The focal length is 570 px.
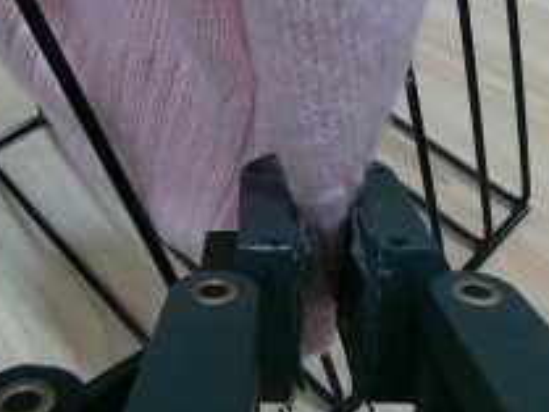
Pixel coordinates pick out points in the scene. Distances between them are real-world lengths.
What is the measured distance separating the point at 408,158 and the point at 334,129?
191 millimetres

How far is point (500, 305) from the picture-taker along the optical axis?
7.0cm

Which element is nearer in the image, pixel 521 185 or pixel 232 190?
pixel 232 190

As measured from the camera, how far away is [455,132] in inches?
10.97

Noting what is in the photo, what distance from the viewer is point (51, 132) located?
10.39 inches

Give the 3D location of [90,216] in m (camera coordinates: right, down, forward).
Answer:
(-0.078, 0.004, 0.239)

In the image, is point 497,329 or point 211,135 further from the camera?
point 211,135

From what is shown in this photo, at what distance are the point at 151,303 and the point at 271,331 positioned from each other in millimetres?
145

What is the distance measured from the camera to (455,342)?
6.5 cm

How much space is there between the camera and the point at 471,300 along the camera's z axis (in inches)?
2.79

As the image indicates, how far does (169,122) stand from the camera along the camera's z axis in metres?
0.137

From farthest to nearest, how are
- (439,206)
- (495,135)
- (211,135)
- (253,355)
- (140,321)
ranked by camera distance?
1. (495,135)
2. (439,206)
3. (140,321)
4. (211,135)
5. (253,355)

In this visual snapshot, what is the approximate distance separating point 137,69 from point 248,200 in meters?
0.057

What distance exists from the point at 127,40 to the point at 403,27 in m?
0.071

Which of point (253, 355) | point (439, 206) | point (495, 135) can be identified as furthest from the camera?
point (495, 135)

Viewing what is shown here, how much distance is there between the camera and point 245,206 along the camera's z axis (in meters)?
0.092

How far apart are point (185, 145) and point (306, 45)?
0.069m

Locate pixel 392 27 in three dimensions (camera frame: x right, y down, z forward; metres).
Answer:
(0.017, -0.025, 0.079)

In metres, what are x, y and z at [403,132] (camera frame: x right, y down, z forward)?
(0.062, -0.036, 0.277)

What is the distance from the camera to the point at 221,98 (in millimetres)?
119

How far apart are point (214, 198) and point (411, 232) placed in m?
0.072

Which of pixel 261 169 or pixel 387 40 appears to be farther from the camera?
pixel 261 169

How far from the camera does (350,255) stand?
0.296 ft
